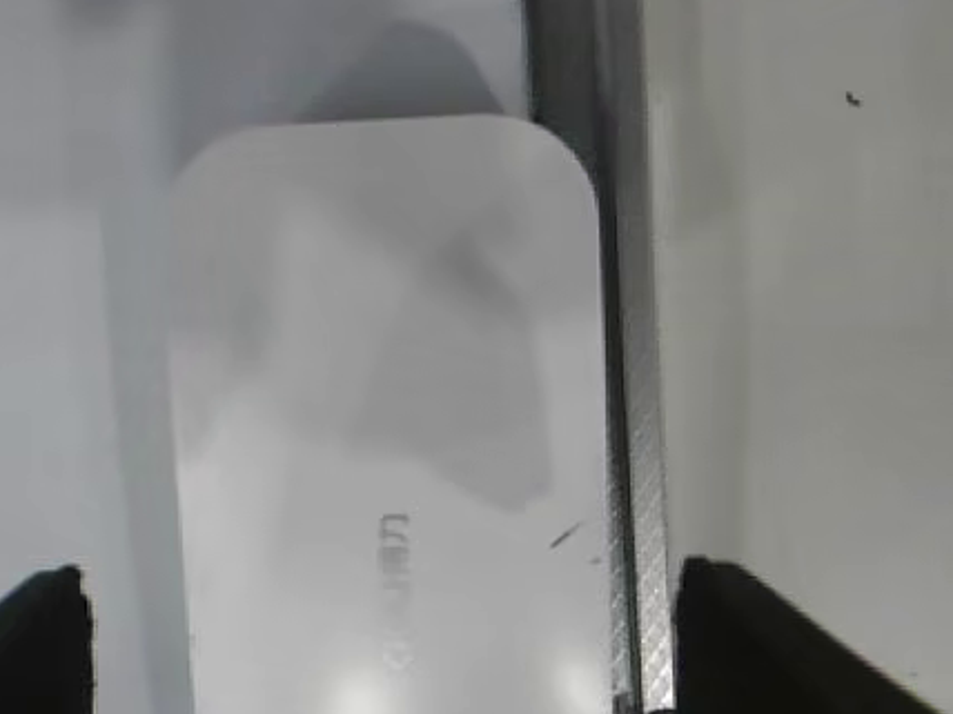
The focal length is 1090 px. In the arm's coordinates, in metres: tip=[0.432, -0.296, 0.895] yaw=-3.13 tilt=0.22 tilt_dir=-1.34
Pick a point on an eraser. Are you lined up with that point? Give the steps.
Eraser: pixel (384, 559)
Where the gripper would land: (383, 541)
Gap right in the picture ≈ 0.000 m
Gap up in the picture ≈ -0.003 m
Picture right, in the arm's axes = (cos(yaw), sin(yaw)) = (cos(-3.13), sin(-3.13)) = (-1.000, -0.012)
Picture up, in the arm's axes = (-sin(yaw), cos(yaw)) = (0.012, -1.000)
Move = gap right · picture right + gap up · picture up = 0.000 · (-1.000, -0.012) + (-0.003) · (0.012, -1.000) = (0.000, 0.003) m
Target = tip + move = (0.432, -0.296) + (0.000, 0.003) = (0.432, -0.293) m
Length of the move = √(0.000² + 0.003²) = 0.003 m
Lined up (within 0.02 m)? 0.003 < 0.02, so yes
